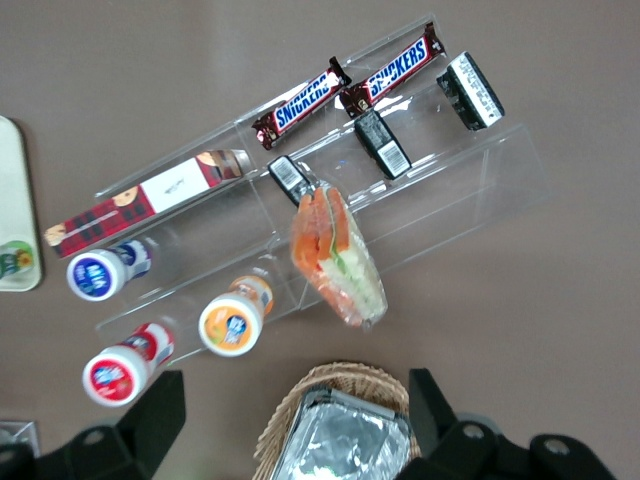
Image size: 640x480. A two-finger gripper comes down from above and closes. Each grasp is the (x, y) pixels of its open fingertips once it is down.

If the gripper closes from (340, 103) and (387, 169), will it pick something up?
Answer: No

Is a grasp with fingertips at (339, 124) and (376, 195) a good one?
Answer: No

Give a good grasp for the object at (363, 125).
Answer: [[360, 160], [401, 133]]

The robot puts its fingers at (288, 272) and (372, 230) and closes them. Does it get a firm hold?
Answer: Yes

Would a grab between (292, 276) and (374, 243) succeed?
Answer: Yes

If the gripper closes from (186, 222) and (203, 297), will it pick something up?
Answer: No

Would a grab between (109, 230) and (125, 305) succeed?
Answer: Yes

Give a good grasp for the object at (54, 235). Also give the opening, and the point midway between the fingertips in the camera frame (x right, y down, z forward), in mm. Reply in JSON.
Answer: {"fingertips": [[145, 175], [175, 226]], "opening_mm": 72, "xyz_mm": [-207, -50, 484]}

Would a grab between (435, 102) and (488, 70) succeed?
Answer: Yes

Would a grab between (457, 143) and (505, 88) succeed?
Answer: Yes

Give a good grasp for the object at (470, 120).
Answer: [[442, 61], [502, 120]]

